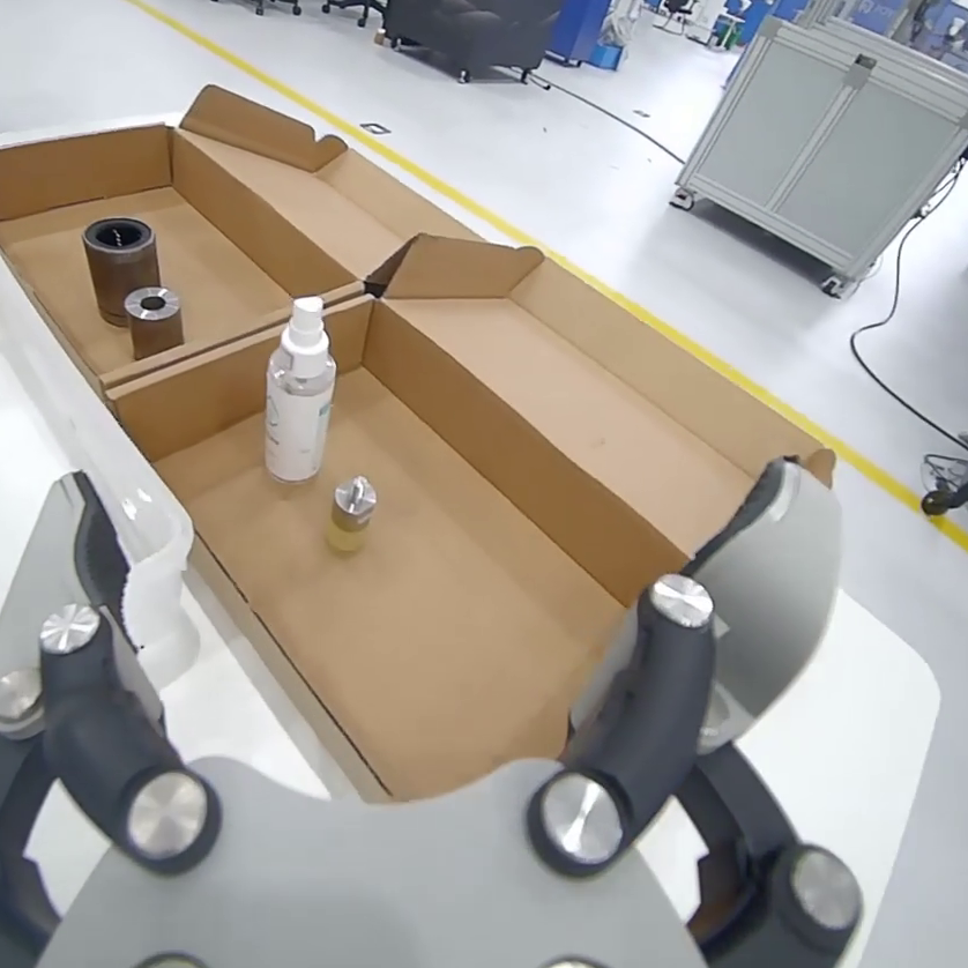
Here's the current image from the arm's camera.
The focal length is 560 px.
Prompt: Is the white spray bottle @ (303, 372) lost if only the right half of the frame is kept?
(A) yes
(B) no
Response: (A)

Prompt: Was the camera aimed too far left to have the dark cylinder @ (118, 245) centred?
(A) no
(B) yes
Response: (A)

Prompt: Would the white spray bottle @ (303, 372) be cut away before the middle if you cropped the photo bit by bit from its left side?
(A) yes
(B) no
Response: (A)

